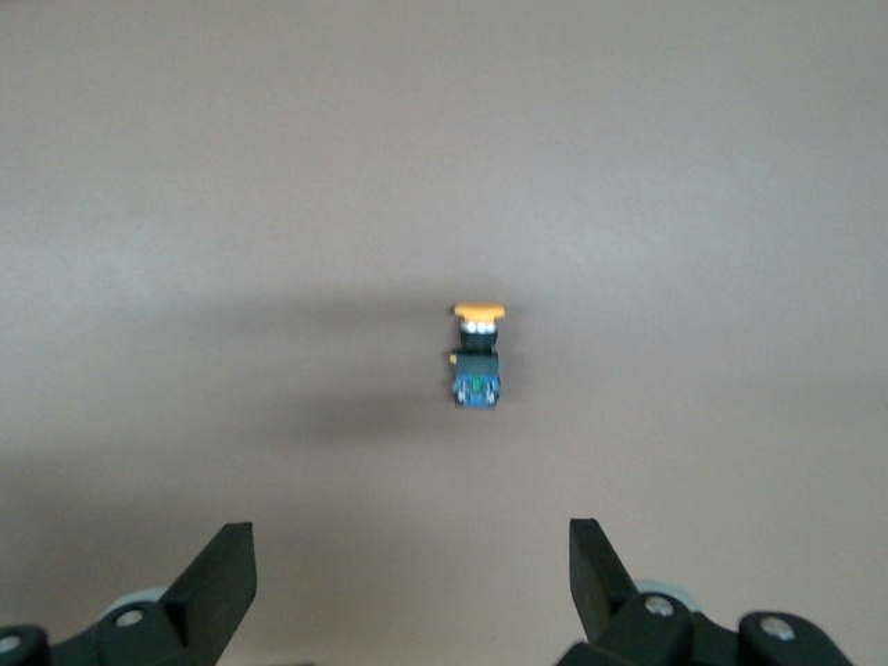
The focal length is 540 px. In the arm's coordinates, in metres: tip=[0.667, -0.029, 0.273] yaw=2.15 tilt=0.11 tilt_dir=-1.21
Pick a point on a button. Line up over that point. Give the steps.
Button: pixel (476, 357)
Where the gripper would land: (463, 383)
Error right in the image: about 0.010 m
Error up in the image: about 0.019 m
Image right, in the arm's axes = (cos(yaw), sin(yaw)) = (cos(2.15), sin(2.15)) = (-0.547, 0.837)
Image up, in the arm's axes = (-sin(yaw), cos(yaw)) = (-0.837, -0.547)
Move = error right * image right + error up * image up = 0.010 * (-0.547, 0.837) + 0.019 * (-0.837, -0.547) = (-0.021, -0.002) m
Target = tip + move = (0.667, -0.029) + (-0.021, -0.002) = (0.646, -0.031) m
Length of the move = sqrt((-0.021)^2 + (-0.002)^2) = 0.021 m
Lined up before moving (within 0.02 m)? 0.021 >= 0.02, so no
